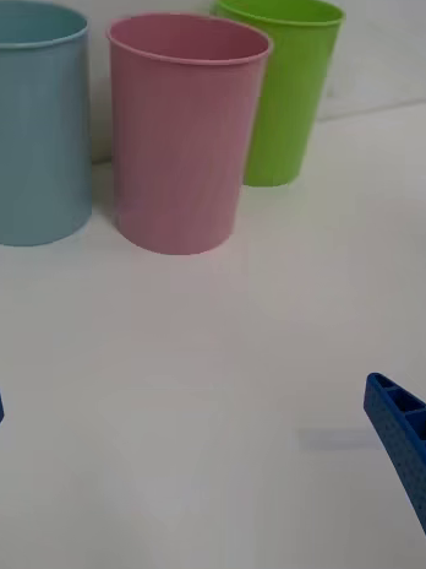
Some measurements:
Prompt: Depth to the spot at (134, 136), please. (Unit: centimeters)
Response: About 46.6 centimeters.

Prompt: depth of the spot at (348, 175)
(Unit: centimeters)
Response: About 73.7 centimeters.

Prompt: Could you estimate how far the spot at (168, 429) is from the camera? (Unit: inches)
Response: About 14.9 inches.

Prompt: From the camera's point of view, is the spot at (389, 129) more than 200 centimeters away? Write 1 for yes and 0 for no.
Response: 0

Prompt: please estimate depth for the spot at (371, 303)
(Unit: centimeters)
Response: About 51.5 centimeters.

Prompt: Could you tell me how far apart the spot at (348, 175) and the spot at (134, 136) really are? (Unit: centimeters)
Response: About 39.4 centimeters.

